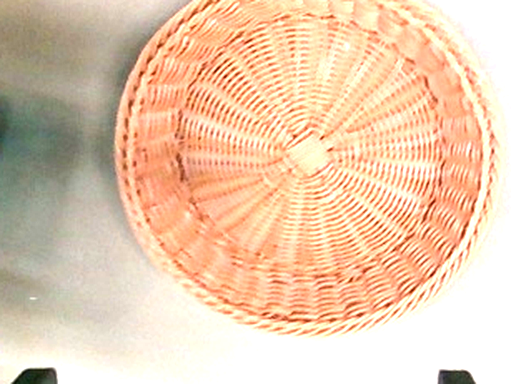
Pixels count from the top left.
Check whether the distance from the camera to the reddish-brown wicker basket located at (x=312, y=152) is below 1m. yes
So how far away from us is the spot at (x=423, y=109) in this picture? Its depth is about 0.496m.
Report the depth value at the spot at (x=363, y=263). 0.543m, roughly.
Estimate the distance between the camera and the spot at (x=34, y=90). 0.560m.
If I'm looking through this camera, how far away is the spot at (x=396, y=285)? That's 0.522m.
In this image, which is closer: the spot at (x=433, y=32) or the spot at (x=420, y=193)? The spot at (x=433, y=32) is closest.
